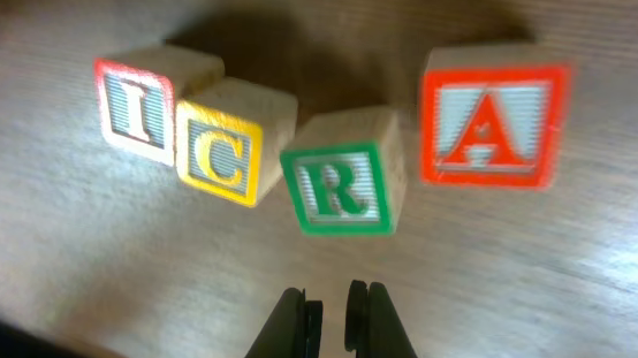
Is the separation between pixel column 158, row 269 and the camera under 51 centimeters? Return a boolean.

True

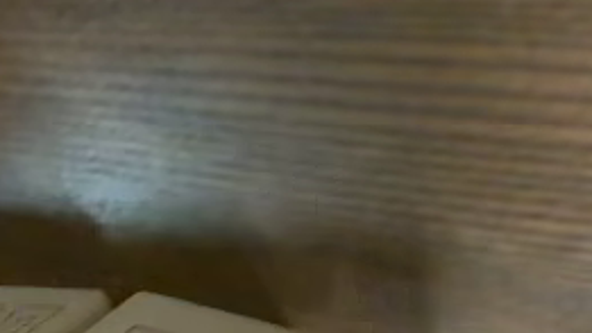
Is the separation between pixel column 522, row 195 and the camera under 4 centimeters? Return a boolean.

False

